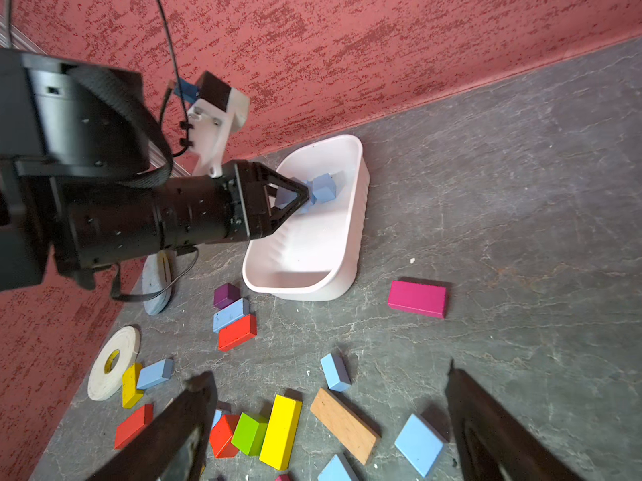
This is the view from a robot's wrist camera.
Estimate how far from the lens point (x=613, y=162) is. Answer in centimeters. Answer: 27.3 centimeters
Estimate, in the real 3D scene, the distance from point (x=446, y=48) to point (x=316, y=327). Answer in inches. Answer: 16.9 inches
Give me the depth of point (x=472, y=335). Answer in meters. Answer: 0.267 meters
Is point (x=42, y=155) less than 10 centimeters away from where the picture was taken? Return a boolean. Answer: false
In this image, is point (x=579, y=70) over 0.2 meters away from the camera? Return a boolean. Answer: true
